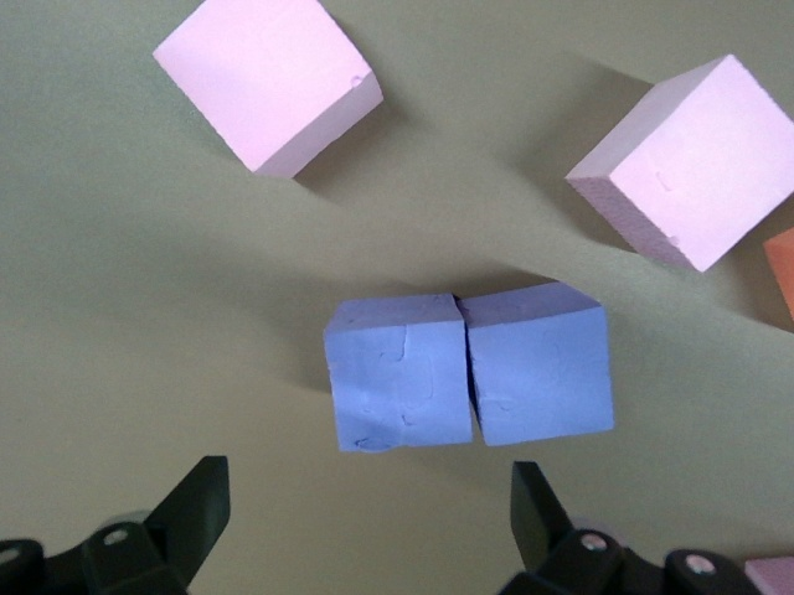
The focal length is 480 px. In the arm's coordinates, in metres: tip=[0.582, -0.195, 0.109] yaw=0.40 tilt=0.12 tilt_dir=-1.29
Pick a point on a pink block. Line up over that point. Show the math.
Pink block: pixel (271, 71)
Where the gripper would land: (379, 414)
Offset right in the picture: about -0.038 m
Offset up in the picture: about 0.145 m
Picture right, in the arm's axes = (cos(yaw), sin(yaw)) = (cos(0.40), sin(0.40)) = (0.921, 0.389)
Picture up, in the arm's axes = (-sin(yaw), cos(yaw)) = (-0.389, 0.921)
Move = offset right * picture right + offset up * picture up = -0.038 * (0.921, 0.389) + 0.145 * (-0.389, 0.921) = (-0.091, 0.119) m
New position = tip + move = (0.582, -0.195) + (-0.091, 0.119) = (0.491, -0.076) m
Distance to move = sqrt((-0.091)^2 + 0.119^2) = 0.150 m
Lined up before moving (within 0.02 m)? 0.150 >= 0.02, so no
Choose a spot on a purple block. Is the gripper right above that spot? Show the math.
Purple block: pixel (539, 341)
Where the gripper would land: (379, 414)
Offset right in the picture: about 0.070 m
Offset up in the picture: about 0.034 m
Picture right, in the arm's axes = (cos(yaw), sin(yaw)) = (cos(0.40), sin(0.40)) = (0.921, 0.389)
Picture up, in the arm's axes = (-sin(yaw), cos(yaw)) = (-0.389, 0.921)
Move = offset right * picture right + offset up * picture up = 0.070 * (0.921, 0.389) + 0.034 * (-0.389, 0.921) = (0.051, 0.059) m
New position = tip + move = (0.582, -0.195) + (0.051, 0.059) = (0.633, -0.136) m
Distance to move = sqrt(0.051^2 + 0.059^2) = 0.078 m
Lined up (within 0.02 m)? 0.078 >= 0.02, so no
